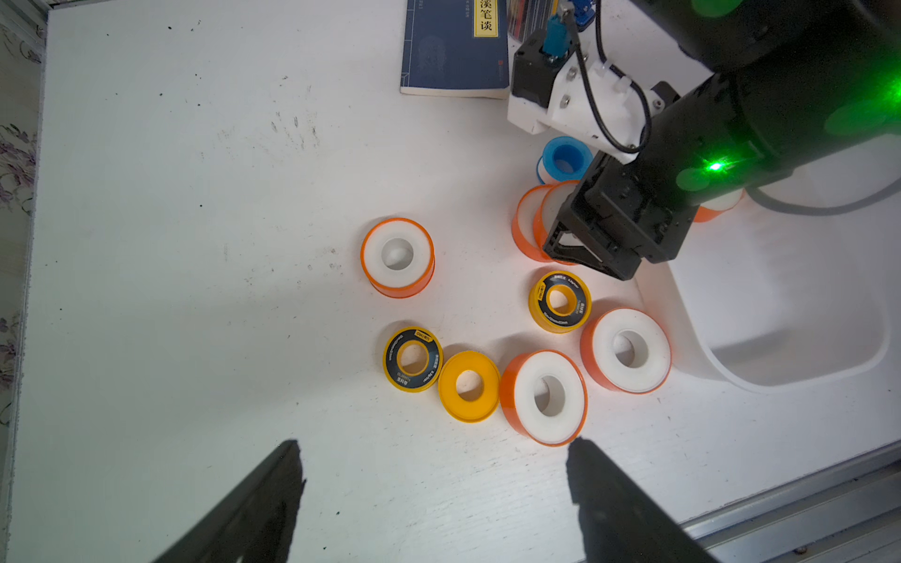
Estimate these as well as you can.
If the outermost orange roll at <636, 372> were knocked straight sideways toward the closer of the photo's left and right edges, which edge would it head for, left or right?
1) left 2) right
2) right
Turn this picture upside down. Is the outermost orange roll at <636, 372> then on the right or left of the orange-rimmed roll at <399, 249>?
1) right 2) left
2) left
